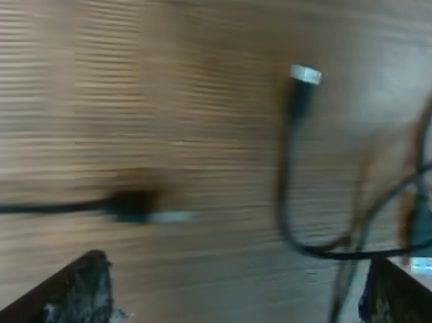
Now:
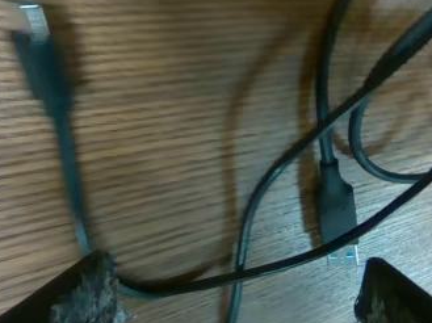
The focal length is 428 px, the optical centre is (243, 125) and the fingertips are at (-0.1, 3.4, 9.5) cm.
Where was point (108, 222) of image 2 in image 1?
[293, 210]
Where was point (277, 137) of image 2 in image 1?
[391, 176]
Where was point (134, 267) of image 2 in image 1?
[300, 241]
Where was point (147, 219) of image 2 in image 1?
[311, 213]
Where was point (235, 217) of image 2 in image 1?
[358, 223]
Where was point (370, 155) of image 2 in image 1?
out of view
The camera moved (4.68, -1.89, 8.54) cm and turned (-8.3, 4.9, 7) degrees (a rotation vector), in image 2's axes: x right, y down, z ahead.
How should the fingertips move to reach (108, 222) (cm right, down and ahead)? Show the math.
Match in image 1: (293, 210)
Lens distortion: small
Corrected for the turn = (293, 210) rotated by (8.3, -4.9, -7) degrees = (262, 142)
Disparity in x = 262 - 108 = 154 px
Pixels from centre = 262 - 243 = 19 px
Depth = (focal length × move right - pixels from centre × move ahead) / disparity = (428 × 4.68 - 19 × 8.54) / 154 = (2003.04 - 162.26) / 154 = 1840.78 / 154 = 12.0 cm
Right of the camera = (x - centre x) × depth / focal length = (108 - 243) × 12.0 / 428 = -3.8 cm
Down from the camera = (y - centre y) × depth / focal length = (222 - 125) × 12.0 / 428 = 2.7 cm
Offset = (right, down, depth) - fingertips = (-3.8, 2.7, 12.0) - (-0.1, 3.4, 9.5) = (-3.7, -0.7, 2.5) cm
Would closing now pinch that exact spot? no
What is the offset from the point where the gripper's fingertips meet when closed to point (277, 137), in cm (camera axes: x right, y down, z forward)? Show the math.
Match in image 1: (391, 176)
Lens distortion: small
Corrected for the turn = (391, 176) rotated by (8.3, -4.9, -7) degrees = (352, 98)
Disparity in x = 352 - 277 = 75 px
Pixels from centre = 352 - 243 = 109 px
Depth = (focal length × move right - pixels from centre × move ahead) / disparity = (428 × 4.68 - 109 × 8.54) / 75 = (2003.04 - 930.86) / 75 = 1072.18 / 75 = 14.3 cm
Right of the camera = (x - centre x) × depth / focal length = (277 - 243) × 14.3 / 428 = 1.1 cm
Down from the camera = (y - centre y) × depth / focal length = (137 - 125) × 14.3 / 428 = 0.4 cm
Offset = (right, down, depth) - fingertips = (1.1, 0.4, 14.3) - (-0.1, 3.4, 9.5) = (1.2, -3.0, 4.8) cm
Would closing now pinch that exact spot? no
